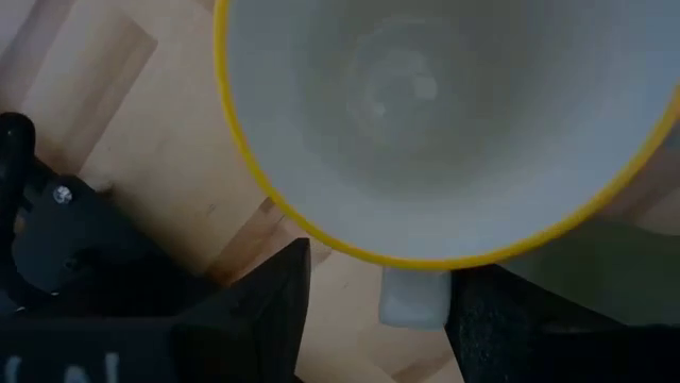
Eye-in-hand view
* **fingertip offset to the green mug near 595,278:** Right by 0.118 m, down by 0.043 m and forward by 0.052 m.
